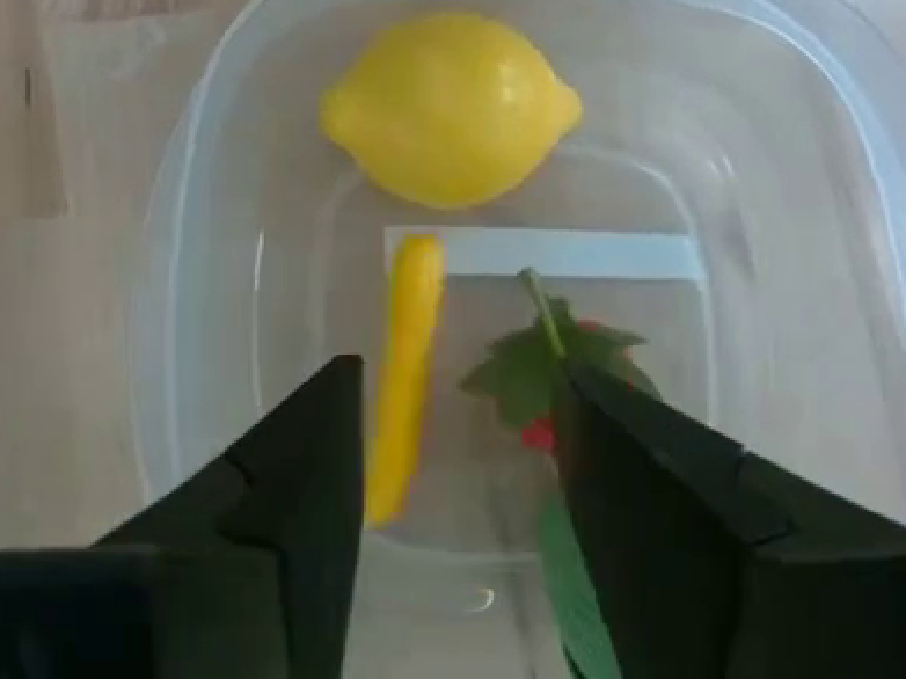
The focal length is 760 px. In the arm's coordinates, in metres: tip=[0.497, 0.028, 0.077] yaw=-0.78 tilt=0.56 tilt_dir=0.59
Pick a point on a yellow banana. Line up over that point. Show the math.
Yellow banana: pixel (404, 378)
Going straight down, the gripper lands at: (412, 394)
Error right in the image ≈ -0.002 m
Error up in the image ≈ 0.004 m
Image right, in the arm's axes = (cos(yaw), sin(yaw)) = (cos(-0.78), sin(-0.78)) = (0.711, -0.703)
Image up, in the arm's axes = (-sin(yaw), cos(yaw)) = (0.703, 0.711)
Move = error right × image right + error up × image up = -0.002 × (0.711, -0.703) + 0.004 × (0.703, 0.711) = (0.001, 0.004) m
Target = tip + move = (0.497, 0.028) + (0.001, 0.004) = (0.498, 0.032) m
Length of the move = √(0.001² + 0.004²) = 0.004 m
Already lined up (within 0.02 m)? 0.004 < 0.02, so yes
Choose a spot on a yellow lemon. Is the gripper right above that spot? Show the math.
Yellow lemon: pixel (446, 107)
Going straight down, the gripper lands at: (412, 394)
Error right in the image ≈ 0.001 m
Error up in the image ≈ 0.057 m
Image right, in the arm's axes = (cos(yaw), sin(yaw)) = (cos(-0.78), sin(-0.78)) = (0.711, -0.703)
Image up, in the arm's axes = (-sin(yaw), cos(yaw)) = (0.703, 0.711)
Move = error right × image right + error up × image up = 0.001 × (0.711, -0.703) + 0.057 × (0.703, 0.711) = (0.041, 0.040) m
Target = tip + move = (0.497, 0.028) + (0.041, 0.040) = (0.538, 0.068) m
Length of the move = √(0.041² + 0.040²) = 0.057 m
Lined up (within 0.02 m)? 0.057 ≥ 0.02, so no
